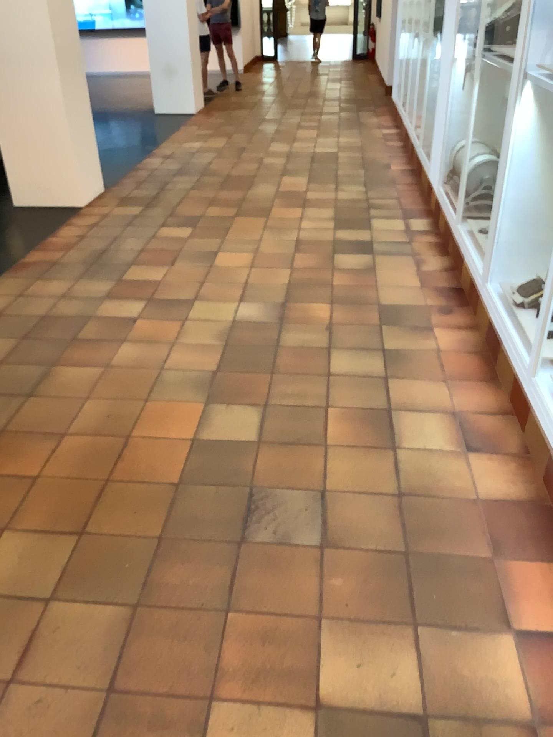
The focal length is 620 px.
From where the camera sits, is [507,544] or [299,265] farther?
[299,265]

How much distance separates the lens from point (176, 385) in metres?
2.67

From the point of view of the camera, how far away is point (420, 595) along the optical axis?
5.65 ft

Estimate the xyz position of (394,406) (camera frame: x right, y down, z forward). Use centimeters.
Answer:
(49, 19, 252)

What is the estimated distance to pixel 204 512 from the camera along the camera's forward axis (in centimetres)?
201

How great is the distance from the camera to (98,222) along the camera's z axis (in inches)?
186

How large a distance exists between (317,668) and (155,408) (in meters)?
1.28

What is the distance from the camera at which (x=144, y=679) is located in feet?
5.01

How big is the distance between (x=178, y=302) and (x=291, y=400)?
1.13 meters

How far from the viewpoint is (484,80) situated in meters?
3.44

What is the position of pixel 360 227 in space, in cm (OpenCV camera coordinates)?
(61, -96, 445)

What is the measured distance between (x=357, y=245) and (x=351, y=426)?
2.04 m

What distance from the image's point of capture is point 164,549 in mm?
1877

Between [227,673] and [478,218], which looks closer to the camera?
[227,673]

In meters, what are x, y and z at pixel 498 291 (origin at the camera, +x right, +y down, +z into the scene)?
(1.09, -0.34, 3.01)

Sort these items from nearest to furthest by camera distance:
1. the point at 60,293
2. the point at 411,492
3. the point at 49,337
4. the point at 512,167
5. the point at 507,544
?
the point at 507,544
the point at 411,492
the point at 512,167
the point at 49,337
the point at 60,293

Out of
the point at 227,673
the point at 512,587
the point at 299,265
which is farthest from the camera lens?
the point at 299,265

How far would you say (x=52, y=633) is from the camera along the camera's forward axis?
5.38 ft

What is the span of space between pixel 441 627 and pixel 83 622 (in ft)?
3.14

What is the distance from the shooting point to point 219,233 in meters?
4.38

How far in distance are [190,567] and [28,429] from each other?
3.26 ft

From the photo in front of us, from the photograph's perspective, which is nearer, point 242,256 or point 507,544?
point 507,544

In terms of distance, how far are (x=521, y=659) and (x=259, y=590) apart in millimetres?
699
